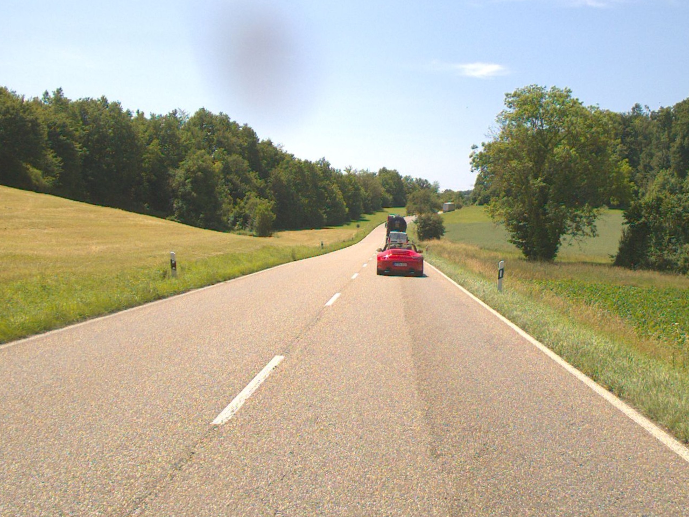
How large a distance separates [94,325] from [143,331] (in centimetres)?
110

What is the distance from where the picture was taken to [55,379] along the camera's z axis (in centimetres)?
924

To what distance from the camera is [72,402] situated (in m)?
7.93

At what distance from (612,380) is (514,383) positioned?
1.04 metres

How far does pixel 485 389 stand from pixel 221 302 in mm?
11346

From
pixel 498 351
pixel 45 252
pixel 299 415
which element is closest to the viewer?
pixel 299 415

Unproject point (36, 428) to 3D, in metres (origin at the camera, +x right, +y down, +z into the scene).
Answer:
(-2.40, 1.27, 7.07)

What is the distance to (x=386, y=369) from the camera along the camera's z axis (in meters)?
10.1

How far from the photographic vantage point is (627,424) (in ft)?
23.7

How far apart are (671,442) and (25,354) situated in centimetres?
780

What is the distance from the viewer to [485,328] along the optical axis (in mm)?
14847

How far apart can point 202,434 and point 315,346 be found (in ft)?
17.7

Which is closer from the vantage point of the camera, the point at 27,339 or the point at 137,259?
the point at 27,339

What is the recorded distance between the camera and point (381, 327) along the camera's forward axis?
14791 mm

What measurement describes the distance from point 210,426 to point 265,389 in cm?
177

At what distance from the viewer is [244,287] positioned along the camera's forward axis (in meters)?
24.4

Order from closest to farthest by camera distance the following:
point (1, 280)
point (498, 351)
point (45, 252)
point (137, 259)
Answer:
point (498, 351)
point (1, 280)
point (45, 252)
point (137, 259)

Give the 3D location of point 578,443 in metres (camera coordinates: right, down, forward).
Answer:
(1.76, 1.33, 6.48)

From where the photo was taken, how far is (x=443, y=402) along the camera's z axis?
320 inches

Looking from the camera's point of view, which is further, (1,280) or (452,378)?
(1,280)

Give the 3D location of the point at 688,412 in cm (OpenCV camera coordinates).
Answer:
(295, 126, 729)

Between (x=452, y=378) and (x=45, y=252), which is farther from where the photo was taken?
(x=45, y=252)

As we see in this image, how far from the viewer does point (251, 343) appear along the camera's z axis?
12429 millimetres
